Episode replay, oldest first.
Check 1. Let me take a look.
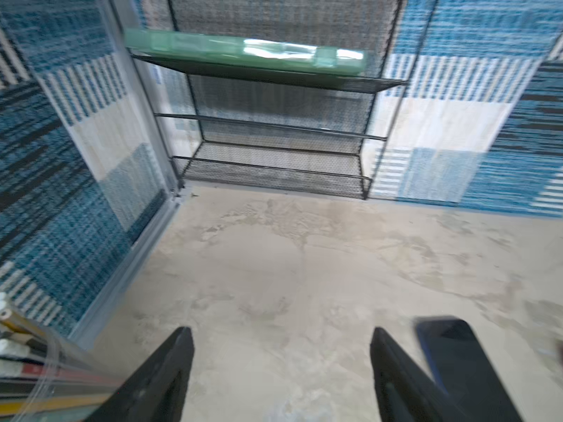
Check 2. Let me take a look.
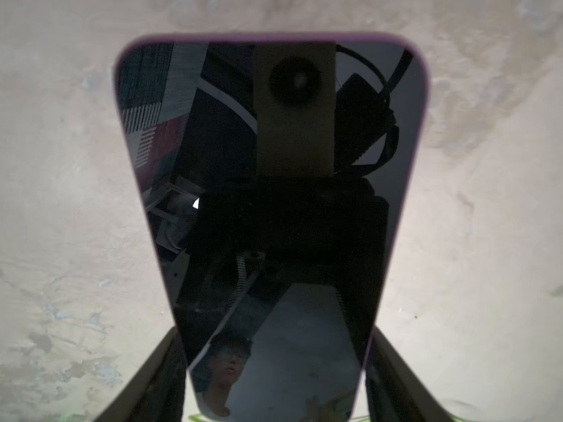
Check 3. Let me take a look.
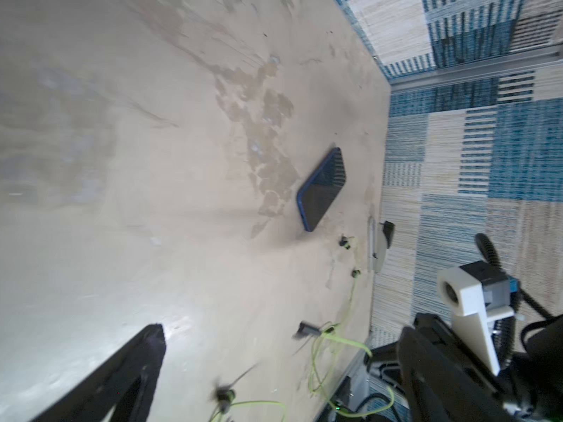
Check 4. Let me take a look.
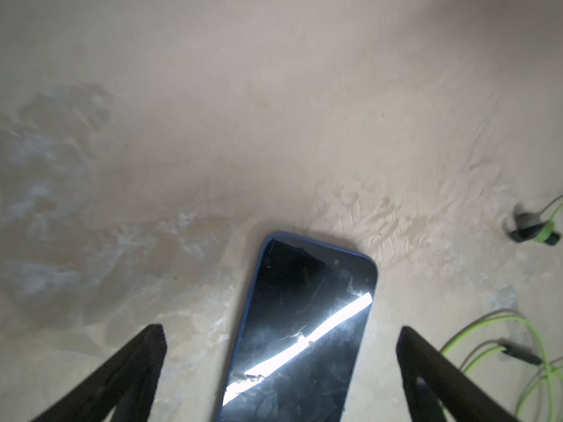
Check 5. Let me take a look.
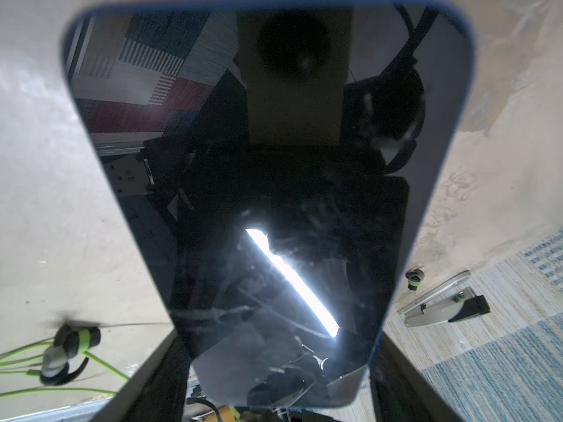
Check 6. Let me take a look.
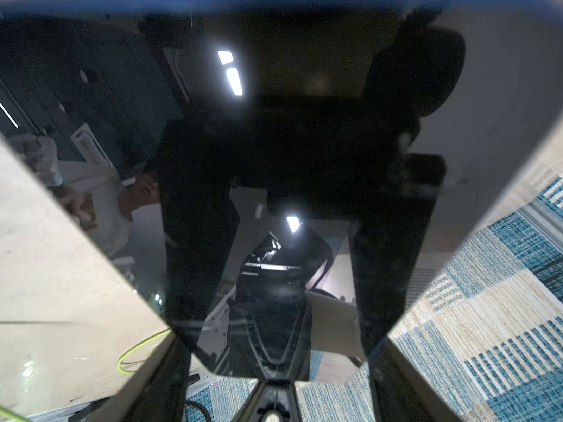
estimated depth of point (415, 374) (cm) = 7.2
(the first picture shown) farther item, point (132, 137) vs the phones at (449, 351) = point (132, 137)
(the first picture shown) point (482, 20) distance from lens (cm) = 31.9
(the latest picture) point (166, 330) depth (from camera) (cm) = 20.8
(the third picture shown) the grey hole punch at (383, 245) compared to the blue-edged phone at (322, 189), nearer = blue-edged phone
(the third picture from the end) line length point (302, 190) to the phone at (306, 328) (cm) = 7.4
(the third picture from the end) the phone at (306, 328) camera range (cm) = 13.5
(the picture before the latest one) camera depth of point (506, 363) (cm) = 41.0
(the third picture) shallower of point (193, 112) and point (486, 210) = point (193, 112)
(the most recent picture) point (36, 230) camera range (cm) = 8.5
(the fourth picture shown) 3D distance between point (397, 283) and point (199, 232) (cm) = 12.2
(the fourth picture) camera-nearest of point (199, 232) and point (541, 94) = point (199, 232)
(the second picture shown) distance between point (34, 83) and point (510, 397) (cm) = 44.3
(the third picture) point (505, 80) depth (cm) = 53.0
